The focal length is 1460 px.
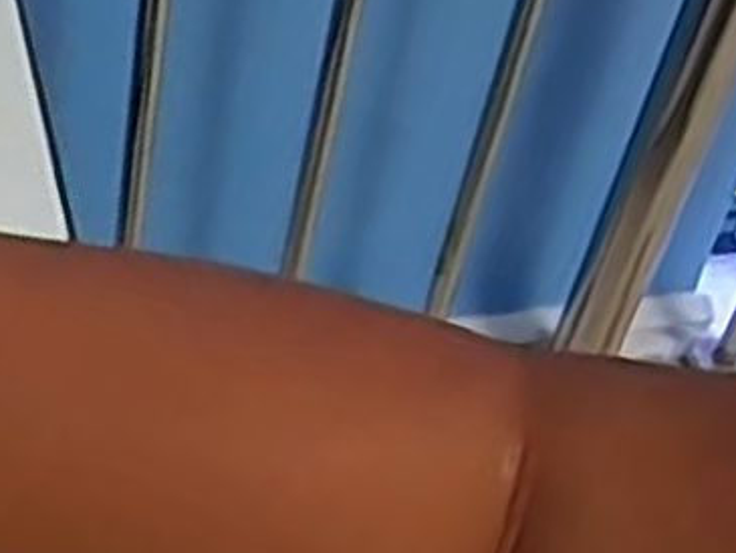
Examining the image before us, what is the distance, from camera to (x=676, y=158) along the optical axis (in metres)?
1.330

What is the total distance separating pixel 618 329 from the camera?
138.8 centimetres

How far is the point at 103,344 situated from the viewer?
282 mm

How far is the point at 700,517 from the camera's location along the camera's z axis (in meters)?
0.285
